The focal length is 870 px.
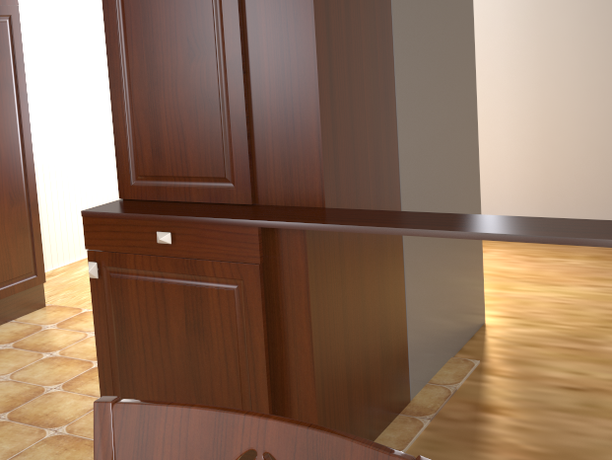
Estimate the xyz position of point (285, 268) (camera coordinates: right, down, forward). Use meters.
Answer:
(-0.06, 0.10, 2.42)

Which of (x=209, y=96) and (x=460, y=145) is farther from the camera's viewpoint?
(x=460, y=145)

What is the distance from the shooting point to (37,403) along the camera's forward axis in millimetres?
3254

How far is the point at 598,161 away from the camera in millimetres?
5356

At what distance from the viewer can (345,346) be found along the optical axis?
2.62 meters

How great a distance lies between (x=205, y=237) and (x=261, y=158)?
0.29m

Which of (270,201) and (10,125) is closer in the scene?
(270,201)

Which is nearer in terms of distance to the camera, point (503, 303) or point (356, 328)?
point (356, 328)

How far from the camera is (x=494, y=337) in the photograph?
3739 mm

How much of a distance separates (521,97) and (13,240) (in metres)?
3.18

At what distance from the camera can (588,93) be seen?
17.4 ft

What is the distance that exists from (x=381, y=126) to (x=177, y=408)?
2061mm

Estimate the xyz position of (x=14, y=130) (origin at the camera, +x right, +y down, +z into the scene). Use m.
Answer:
(-1.42, -0.48, 4.15)

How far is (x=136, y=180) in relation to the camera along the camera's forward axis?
274 centimetres

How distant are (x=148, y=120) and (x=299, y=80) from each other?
536 millimetres

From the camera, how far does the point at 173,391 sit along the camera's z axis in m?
2.62

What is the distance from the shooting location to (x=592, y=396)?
313 cm

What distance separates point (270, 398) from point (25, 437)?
1014mm

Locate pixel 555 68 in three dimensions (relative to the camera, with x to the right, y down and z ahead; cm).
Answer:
(152, -98, 534)

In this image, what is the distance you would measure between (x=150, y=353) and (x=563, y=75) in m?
3.62

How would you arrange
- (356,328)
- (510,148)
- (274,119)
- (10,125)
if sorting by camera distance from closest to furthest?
1. (274,119)
2. (356,328)
3. (10,125)
4. (510,148)

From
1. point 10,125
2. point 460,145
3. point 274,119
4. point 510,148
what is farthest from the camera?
point 510,148

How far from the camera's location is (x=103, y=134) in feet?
18.4
